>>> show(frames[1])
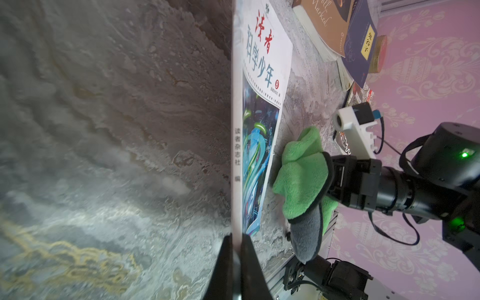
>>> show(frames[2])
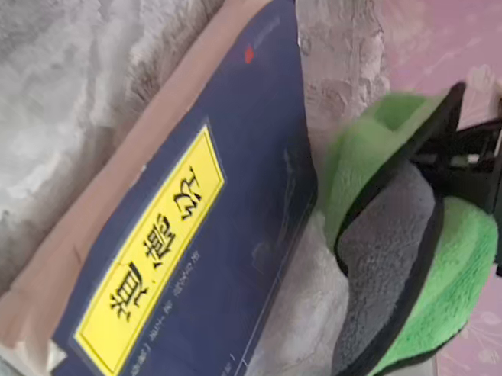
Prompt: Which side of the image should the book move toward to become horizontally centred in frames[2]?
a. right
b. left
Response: a. right

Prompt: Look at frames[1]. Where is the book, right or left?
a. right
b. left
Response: a. right

